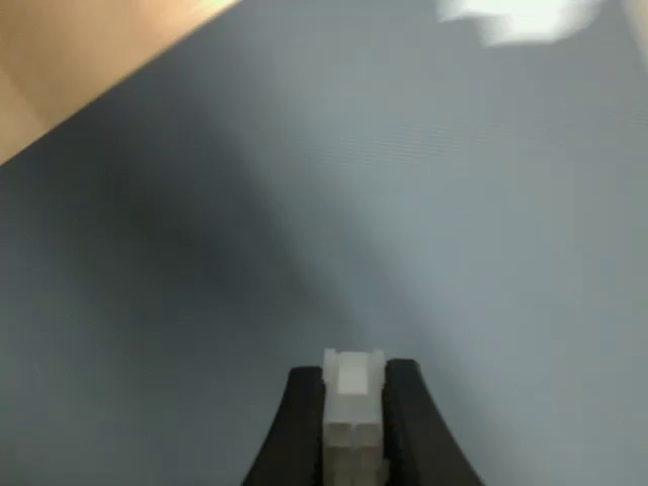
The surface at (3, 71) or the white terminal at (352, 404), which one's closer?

the white terminal at (352, 404)

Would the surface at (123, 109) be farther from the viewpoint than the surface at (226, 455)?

no

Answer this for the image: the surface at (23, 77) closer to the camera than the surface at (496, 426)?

yes

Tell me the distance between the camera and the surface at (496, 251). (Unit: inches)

approximately 6in

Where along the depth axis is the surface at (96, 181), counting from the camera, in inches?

approximately 6in

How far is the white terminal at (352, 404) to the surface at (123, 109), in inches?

approximately 3in

